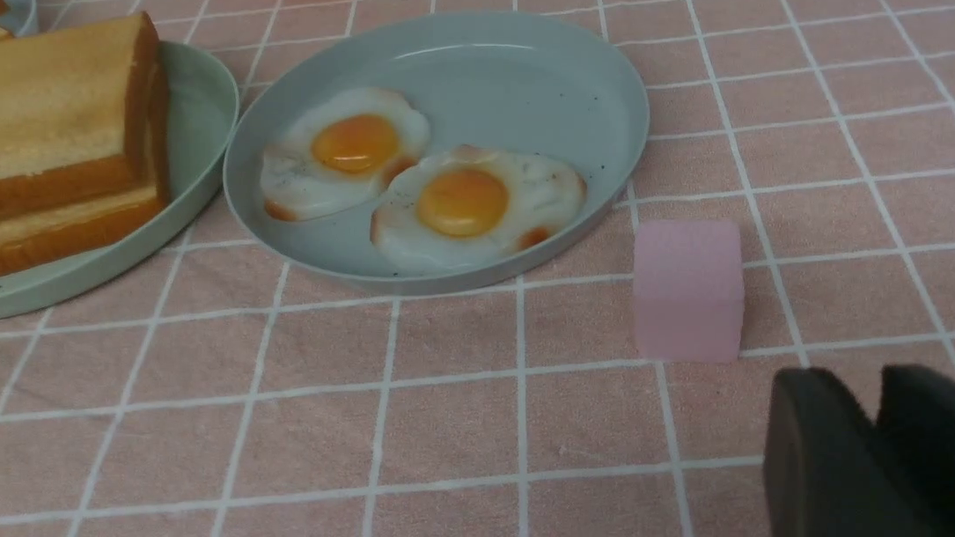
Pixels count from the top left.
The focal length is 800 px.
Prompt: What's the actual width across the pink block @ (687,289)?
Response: about 0.035 meters

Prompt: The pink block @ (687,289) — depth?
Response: about 0.257 meters

